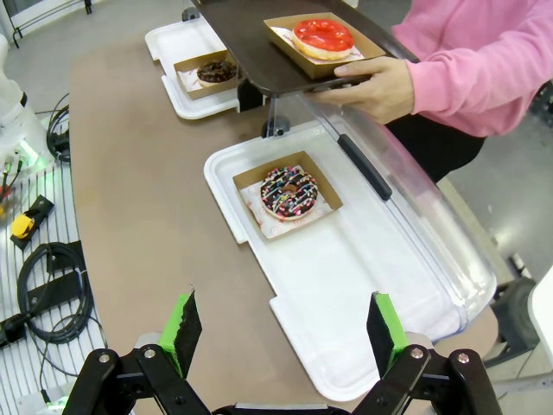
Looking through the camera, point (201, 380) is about 391 mm away.
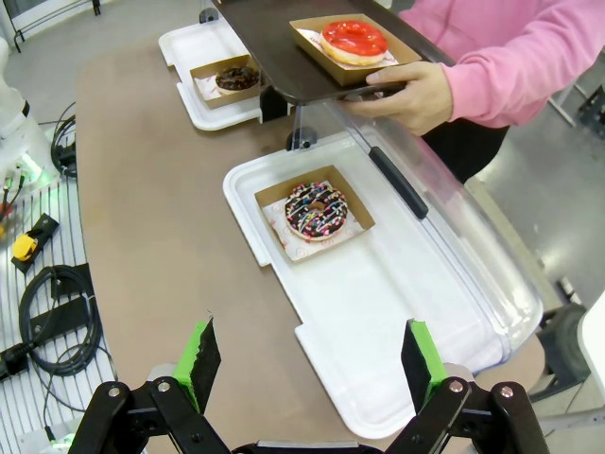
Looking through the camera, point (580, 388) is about 1131 mm away.
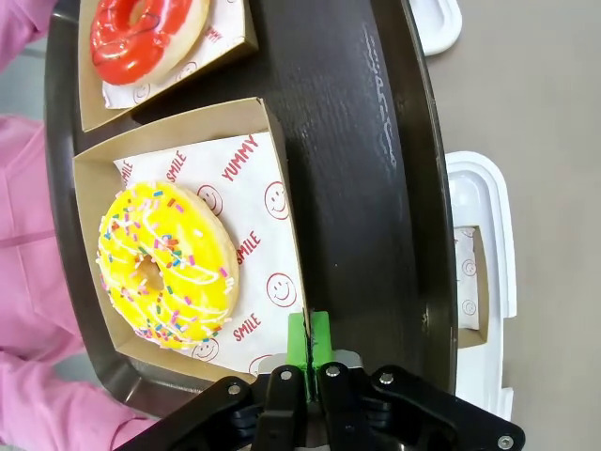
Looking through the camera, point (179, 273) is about 158 mm away.
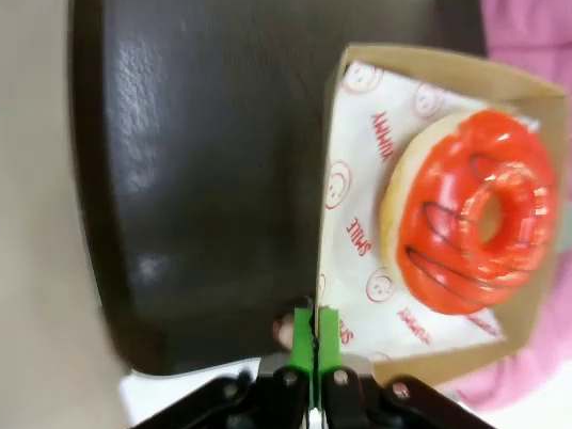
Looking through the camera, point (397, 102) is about 162 mm away.
